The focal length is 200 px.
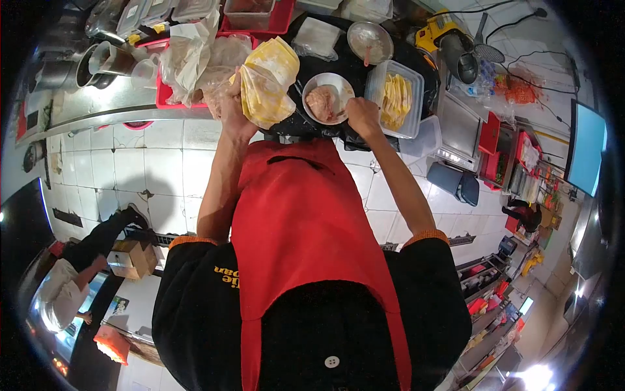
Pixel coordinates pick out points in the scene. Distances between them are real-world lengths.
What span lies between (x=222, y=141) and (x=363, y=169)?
5.033ft

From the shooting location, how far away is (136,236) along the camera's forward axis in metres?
1.31

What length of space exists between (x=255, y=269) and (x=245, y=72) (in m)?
0.30

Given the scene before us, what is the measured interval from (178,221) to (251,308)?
1.67 meters

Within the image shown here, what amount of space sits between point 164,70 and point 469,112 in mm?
1364

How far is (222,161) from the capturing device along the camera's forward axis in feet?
1.16

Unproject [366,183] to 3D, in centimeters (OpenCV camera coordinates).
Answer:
(52.6, -11.8, 175.8)

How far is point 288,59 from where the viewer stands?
0.916 ft

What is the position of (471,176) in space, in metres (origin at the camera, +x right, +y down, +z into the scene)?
(1.497, -0.180, 1.389)

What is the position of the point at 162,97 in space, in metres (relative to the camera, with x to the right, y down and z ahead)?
(-0.431, -0.293, 0.423)

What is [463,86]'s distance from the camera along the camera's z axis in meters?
0.64

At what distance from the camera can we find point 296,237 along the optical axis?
25.6cm

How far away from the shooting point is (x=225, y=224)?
1.273ft

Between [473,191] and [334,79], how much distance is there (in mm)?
1675

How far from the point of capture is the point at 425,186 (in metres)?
1.92

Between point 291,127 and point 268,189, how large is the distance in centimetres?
32.4

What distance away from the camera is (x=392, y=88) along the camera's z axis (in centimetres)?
49.0

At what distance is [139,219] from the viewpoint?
1.38 m
